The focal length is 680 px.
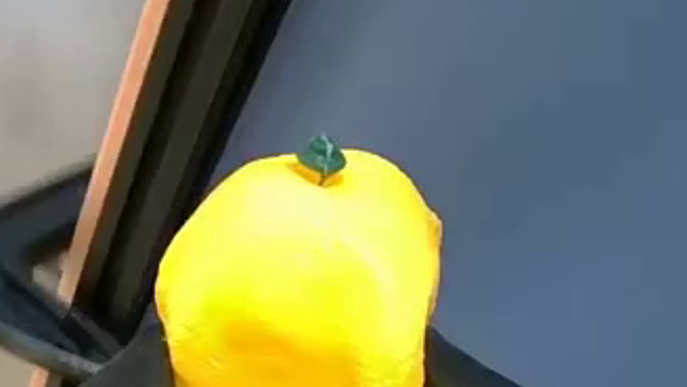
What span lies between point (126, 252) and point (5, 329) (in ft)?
0.15

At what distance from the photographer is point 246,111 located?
0.539 ft

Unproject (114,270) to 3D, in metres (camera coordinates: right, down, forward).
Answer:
(-0.065, 0.022, 0.184)

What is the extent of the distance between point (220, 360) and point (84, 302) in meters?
0.12

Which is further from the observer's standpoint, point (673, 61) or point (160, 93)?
point (160, 93)

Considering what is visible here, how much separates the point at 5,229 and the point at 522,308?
155 mm

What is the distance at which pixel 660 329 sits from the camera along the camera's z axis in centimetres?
14.2

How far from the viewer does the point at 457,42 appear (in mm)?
141

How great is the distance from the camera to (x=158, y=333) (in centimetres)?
9.2

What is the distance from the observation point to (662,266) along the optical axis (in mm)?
138

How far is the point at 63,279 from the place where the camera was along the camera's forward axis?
19.3 cm

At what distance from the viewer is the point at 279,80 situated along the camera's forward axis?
0.16 m

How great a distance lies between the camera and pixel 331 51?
15.1 cm

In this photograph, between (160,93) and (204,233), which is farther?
(160,93)

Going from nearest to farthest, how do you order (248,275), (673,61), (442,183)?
(248,275) < (673,61) < (442,183)

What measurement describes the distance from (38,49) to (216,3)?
1335mm

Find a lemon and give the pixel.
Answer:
(302, 354)

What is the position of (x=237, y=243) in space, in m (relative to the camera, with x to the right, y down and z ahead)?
(-0.013, 0.006, 0.082)
